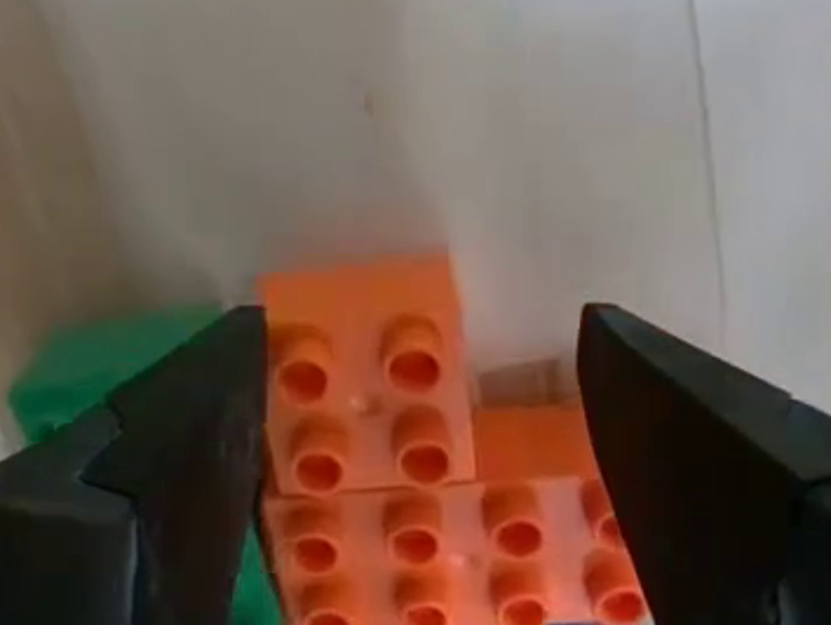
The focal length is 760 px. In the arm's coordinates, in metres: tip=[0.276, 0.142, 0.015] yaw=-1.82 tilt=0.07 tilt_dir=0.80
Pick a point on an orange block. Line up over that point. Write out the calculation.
Orange block: at (365, 374)
Going straight down, the gripper lands at: (416, 339)
Offset right in the image ~ -0.007 m
Offset up in the image ~ -0.006 m
Image right, in the arm's axes = (cos(yaw), sin(yaw)) = (cos(-1.82), sin(-1.82)) = (-0.247, -0.969)
Image up, in the arm's axes = (-sin(yaw), cos(yaw)) = (0.969, -0.247)
Move = offset right * image right + offset up * image up = -0.007 * (-0.247, -0.969) + (-0.006) * (0.969, -0.247) = (-0.004, 0.008) m
Goal = tip + move = (0.276, 0.142) + (-0.004, 0.008) = (0.272, 0.150) m
Length of the move = sqrt((-0.004)**2 + 0.008**2) = 0.009 m
Lined up already (within 0.02 m)? 0.009 < 0.02, so yes
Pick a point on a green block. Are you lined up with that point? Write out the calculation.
Green block: at (83, 365)
Going straight down, the gripper lands at: (416, 339)
Offset right in the image ~ -0.053 m
Offset up in the image ~ -0.008 m
Image right, in the arm's axes = (cos(yaw), sin(yaw)) = (cos(-1.82), sin(-1.82)) = (-0.247, -0.969)
Image up, in the arm's axes = (-sin(yaw), cos(yaw)) = (0.969, -0.247)
Move = offset right * image right + offset up * image up = -0.053 * (-0.247, -0.969) + (-0.008) * (0.969, -0.247) = (0.005, 0.053) m
Goal = tip + move = (0.276, 0.142) + (0.005, 0.053) = (0.281, 0.195) m
Length of the move = sqrt(0.005**2 + 0.053**2) = 0.053 m
Lined up (within 0.02 m)? 0.053 >= 0.02, so no
